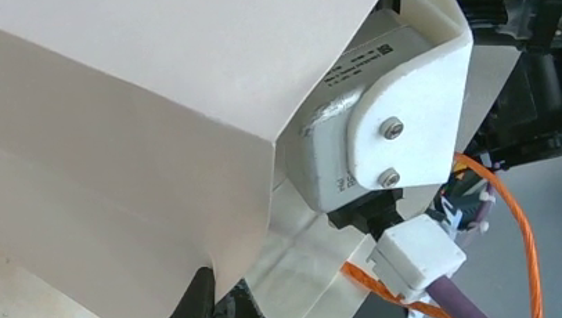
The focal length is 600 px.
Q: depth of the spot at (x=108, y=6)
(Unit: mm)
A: 123 mm from the camera.
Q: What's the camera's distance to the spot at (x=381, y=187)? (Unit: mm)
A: Approximately 163 mm.
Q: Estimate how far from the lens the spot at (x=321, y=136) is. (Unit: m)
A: Approximately 0.145 m.
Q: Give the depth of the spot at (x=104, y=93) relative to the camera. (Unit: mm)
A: The depth is 119 mm.
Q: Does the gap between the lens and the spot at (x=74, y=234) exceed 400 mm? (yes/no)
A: no
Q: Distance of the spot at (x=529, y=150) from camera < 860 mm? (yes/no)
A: yes
